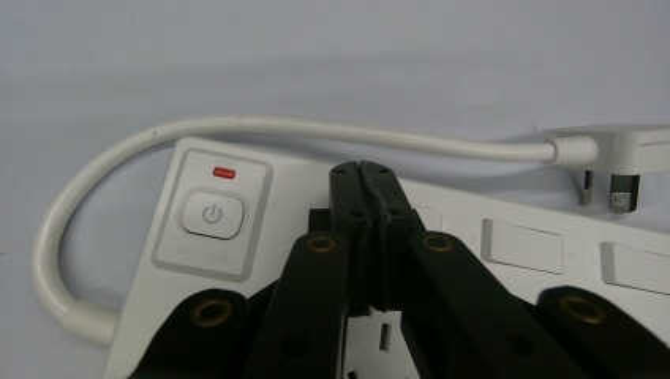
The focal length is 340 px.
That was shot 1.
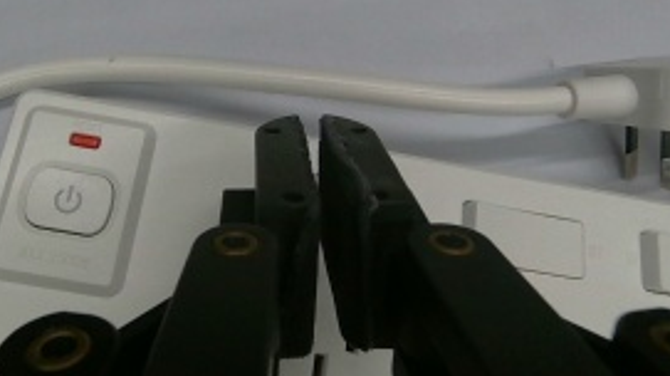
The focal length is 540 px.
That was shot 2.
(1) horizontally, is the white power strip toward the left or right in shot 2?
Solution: right
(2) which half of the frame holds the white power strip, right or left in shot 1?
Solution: right
